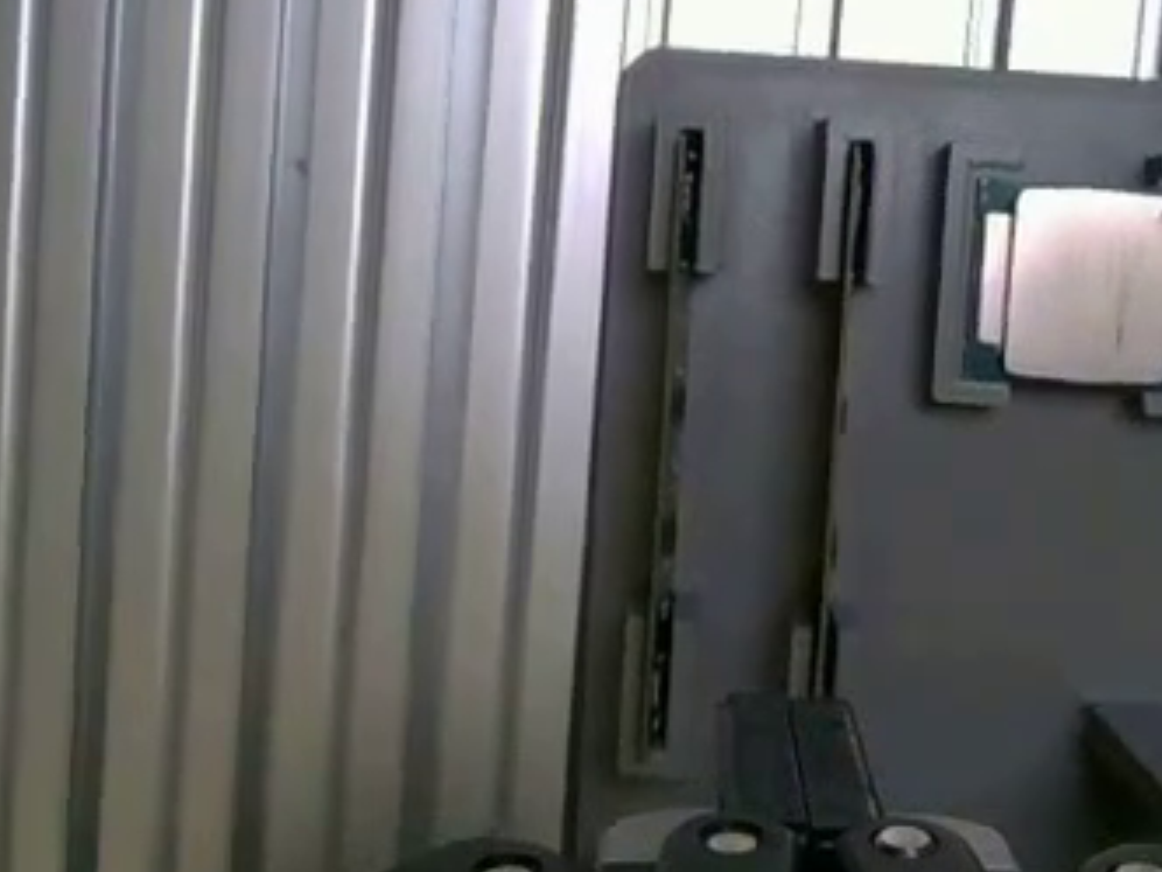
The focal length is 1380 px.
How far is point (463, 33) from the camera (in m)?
0.324
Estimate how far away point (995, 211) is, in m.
0.303
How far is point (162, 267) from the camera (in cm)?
32.4
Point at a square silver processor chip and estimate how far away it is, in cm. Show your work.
Pixel: (1086, 285)
Edge pixels: (1082, 383), (1095, 191)
Apparent span = √((1095 - 1082)² + (383 - 191)²) = 192 px
True span ≈ 4.2 cm
Depth = focal length · true span / apparent span = 1380 · 4.2 / 192 = 30.2 cm
